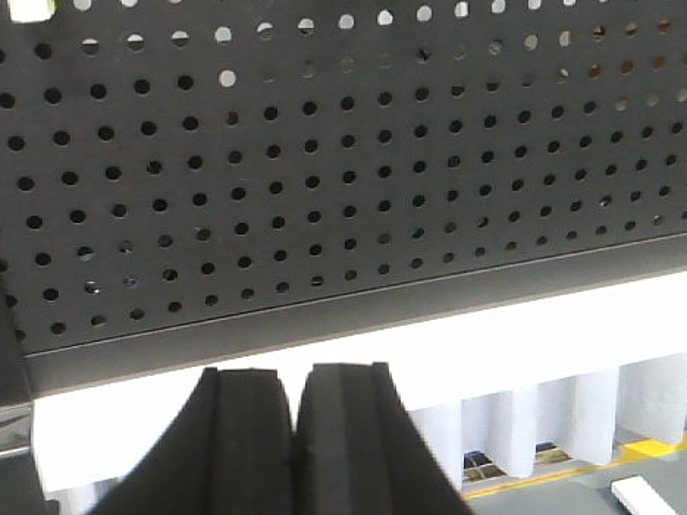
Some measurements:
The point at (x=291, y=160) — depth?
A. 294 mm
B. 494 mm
A.
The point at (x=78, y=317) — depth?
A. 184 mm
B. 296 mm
B.
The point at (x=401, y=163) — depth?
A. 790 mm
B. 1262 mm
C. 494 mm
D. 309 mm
D.
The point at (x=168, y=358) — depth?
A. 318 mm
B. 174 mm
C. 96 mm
A.
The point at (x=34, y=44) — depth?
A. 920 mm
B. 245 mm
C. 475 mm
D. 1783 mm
B.
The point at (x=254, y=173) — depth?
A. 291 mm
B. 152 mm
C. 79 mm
A.
